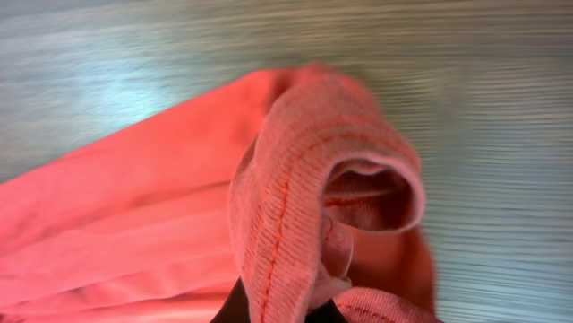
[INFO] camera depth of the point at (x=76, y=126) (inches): 7.6
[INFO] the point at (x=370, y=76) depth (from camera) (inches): 6.1
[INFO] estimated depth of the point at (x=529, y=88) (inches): 5.5
